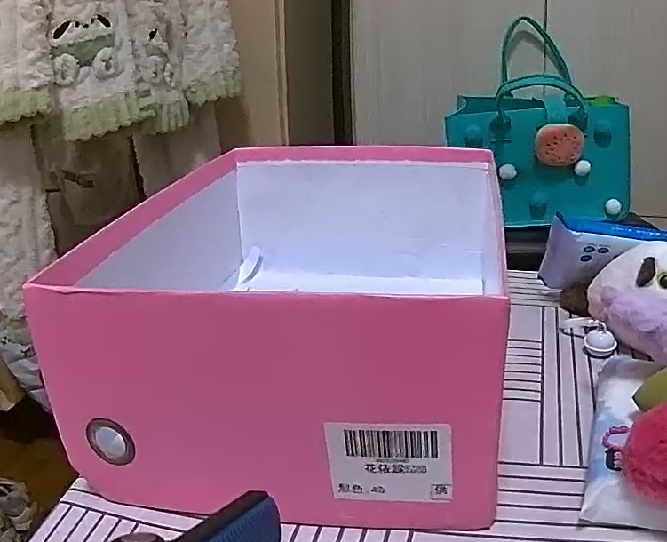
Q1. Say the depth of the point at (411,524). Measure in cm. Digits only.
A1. 27.2

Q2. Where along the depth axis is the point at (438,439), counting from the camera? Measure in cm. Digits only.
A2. 25.2

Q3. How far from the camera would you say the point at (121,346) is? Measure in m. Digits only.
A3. 0.264

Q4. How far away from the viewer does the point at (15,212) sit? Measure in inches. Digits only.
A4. 38.5

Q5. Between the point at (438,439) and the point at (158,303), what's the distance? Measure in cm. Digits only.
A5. 12.2

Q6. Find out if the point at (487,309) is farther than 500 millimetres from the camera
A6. no

